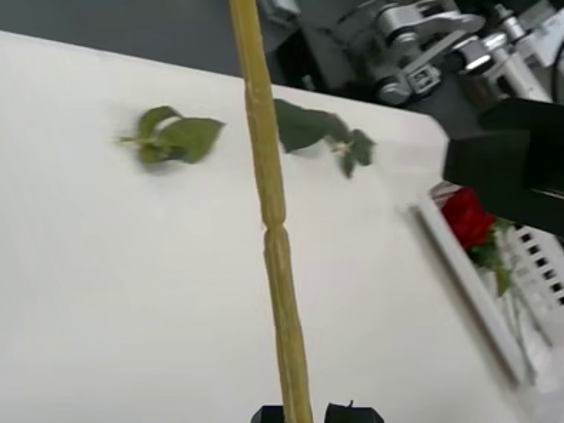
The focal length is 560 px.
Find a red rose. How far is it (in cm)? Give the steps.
Position in the image: (467, 220)
Endpoints: (450, 199), (486, 240)
Apparent span = √((486 - 450)² + (240 - 199)²) = 55 px
True span ≈ 8.2 cm
Distance = focal length × true span / apparent span = 560 × 8.2 / 55 = 83.5 cm
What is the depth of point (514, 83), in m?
3.11
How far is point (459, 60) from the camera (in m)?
2.29
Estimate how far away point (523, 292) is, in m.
1.02
